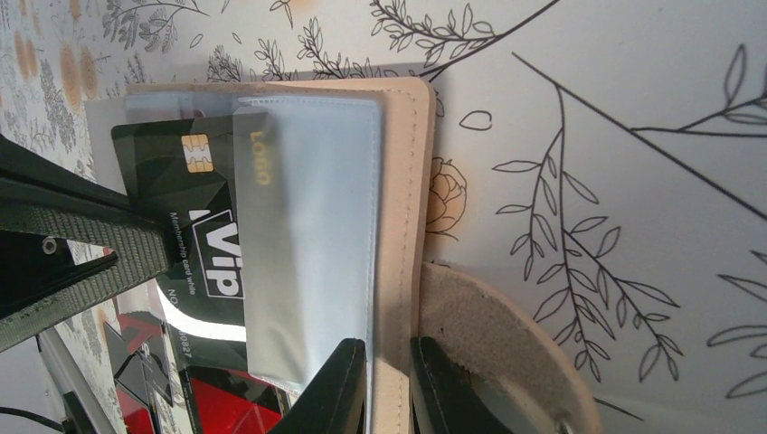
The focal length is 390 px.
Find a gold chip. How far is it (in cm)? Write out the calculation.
Position in the image: (195, 140)
Endpoints: (193, 134), (201, 172)
Apparent size = √((201 - 193)² + (172 - 134)²) = 39 px
Actual size ≈ 1.1 cm
Distance from the camera = focal length · actual size / apparent size = 390 · 1.1 / 39 = 11.0 cm
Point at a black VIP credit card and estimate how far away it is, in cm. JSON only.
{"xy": [174, 153], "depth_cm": 12.1}
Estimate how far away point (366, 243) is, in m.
0.094
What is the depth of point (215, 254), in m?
0.128
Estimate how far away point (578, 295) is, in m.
0.070
